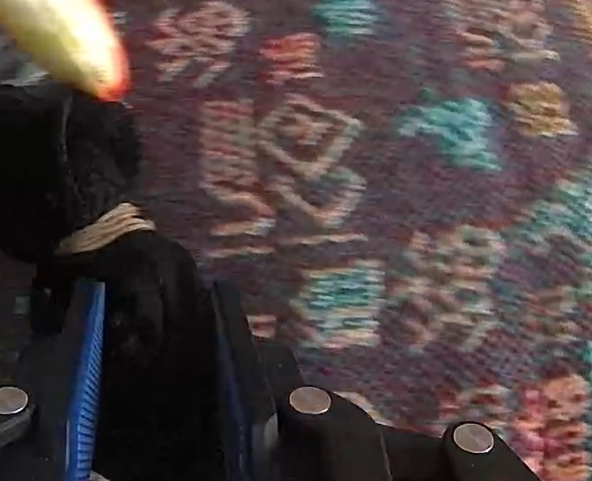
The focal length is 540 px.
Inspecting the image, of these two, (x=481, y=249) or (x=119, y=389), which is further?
(x=481, y=249)

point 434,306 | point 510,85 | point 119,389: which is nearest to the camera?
point 119,389

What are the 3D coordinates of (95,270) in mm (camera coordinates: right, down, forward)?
(-45, 7, 117)

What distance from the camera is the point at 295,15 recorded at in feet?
0.579

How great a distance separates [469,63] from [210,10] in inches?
3.62

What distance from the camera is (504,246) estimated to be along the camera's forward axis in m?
0.146

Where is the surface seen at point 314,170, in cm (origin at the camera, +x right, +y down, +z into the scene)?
(0.6, -2.0, 15.6)

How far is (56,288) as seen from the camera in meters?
0.122

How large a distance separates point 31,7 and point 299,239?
0.310 ft

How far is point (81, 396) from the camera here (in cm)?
8.0

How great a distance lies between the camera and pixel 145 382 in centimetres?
10.7

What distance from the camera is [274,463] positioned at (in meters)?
0.075

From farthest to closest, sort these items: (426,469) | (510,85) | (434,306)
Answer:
1. (510,85)
2. (434,306)
3. (426,469)

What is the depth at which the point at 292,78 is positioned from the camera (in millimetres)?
167

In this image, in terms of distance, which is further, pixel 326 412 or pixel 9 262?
pixel 9 262

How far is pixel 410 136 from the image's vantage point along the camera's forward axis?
0.158m

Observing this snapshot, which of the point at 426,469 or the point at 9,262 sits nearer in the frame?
the point at 426,469

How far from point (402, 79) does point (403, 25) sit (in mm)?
23

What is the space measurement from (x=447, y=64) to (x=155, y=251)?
111 mm

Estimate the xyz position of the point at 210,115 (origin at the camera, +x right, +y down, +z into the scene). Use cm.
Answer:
(-2.6, -3.8, 16.3)

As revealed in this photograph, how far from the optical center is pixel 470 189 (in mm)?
152

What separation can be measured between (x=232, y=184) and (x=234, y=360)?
7.2 centimetres

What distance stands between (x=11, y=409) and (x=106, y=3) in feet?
0.541
